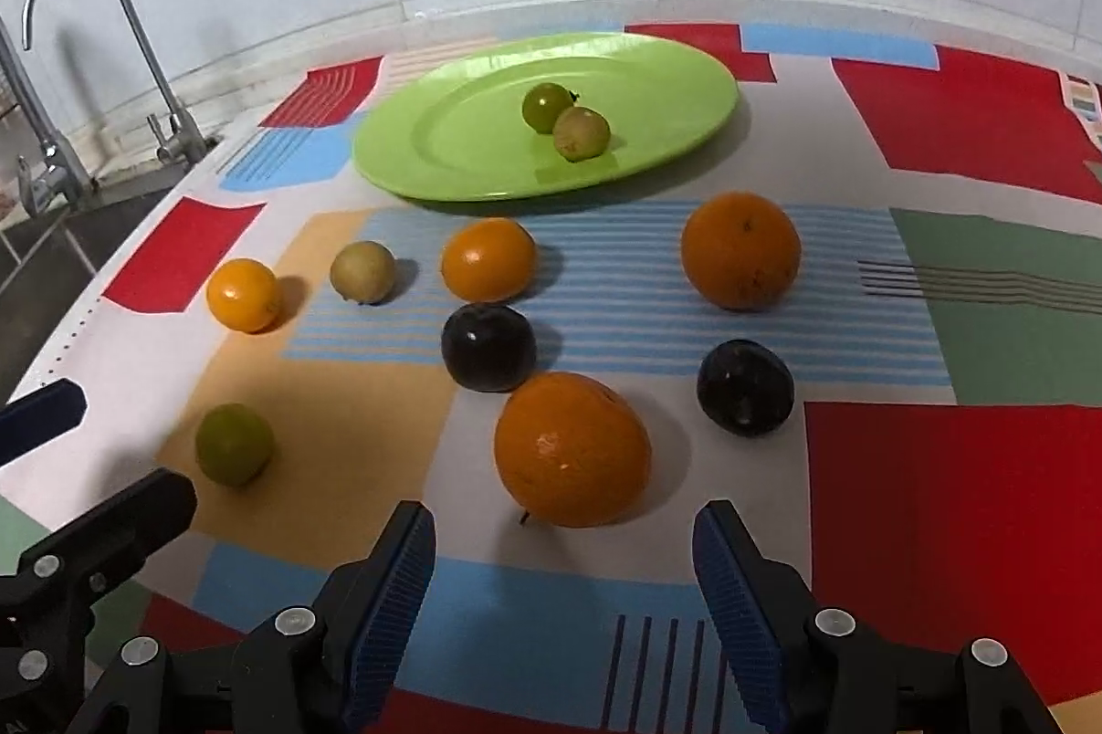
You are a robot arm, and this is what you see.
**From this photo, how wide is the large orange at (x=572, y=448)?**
About 3.8 centimeters across.

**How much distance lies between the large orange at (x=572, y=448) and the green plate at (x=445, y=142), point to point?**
Close to 23.5 centimeters.

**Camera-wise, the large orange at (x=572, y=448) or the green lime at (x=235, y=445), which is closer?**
Pretty sure it's the large orange.

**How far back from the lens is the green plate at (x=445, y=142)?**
Depth: 29.8 centimeters.

